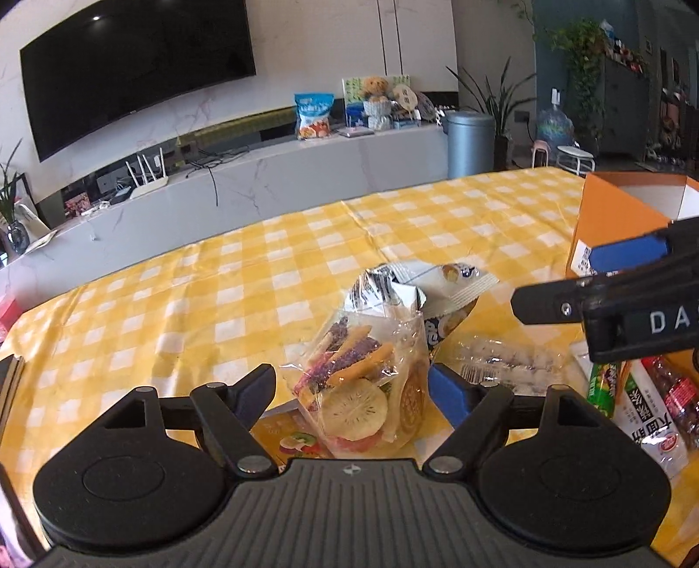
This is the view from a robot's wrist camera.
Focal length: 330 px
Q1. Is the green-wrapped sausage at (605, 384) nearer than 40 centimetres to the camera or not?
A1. Yes

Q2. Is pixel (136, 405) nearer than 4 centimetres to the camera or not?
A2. No

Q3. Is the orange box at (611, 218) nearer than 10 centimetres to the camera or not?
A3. No

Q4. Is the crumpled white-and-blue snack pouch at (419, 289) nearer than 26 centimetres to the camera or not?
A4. Yes

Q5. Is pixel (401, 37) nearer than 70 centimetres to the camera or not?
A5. No

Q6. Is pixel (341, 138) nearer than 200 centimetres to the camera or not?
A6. Yes

